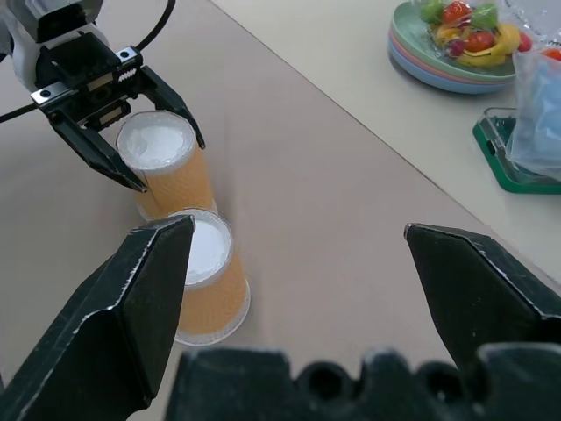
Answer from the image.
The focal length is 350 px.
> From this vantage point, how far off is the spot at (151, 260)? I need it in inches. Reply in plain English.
Along the camera's viewing axis, the spot at (151, 260) is 2.7in out.
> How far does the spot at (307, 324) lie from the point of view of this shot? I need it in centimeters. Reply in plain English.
Along the camera's viewing axis, the spot at (307, 324) is 26.3cm out.
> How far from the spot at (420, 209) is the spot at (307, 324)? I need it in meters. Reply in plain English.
The spot at (307, 324) and the spot at (420, 209) sit about 0.167m from each other.
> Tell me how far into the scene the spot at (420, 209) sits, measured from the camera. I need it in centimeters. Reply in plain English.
From the viewpoint of this photo, the spot at (420, 209) is 34.0cm away.
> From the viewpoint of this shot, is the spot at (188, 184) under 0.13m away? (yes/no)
No.
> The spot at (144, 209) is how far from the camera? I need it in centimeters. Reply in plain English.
In camera coordinates, the spot at (144, 209) has a depth of 26.7cm.
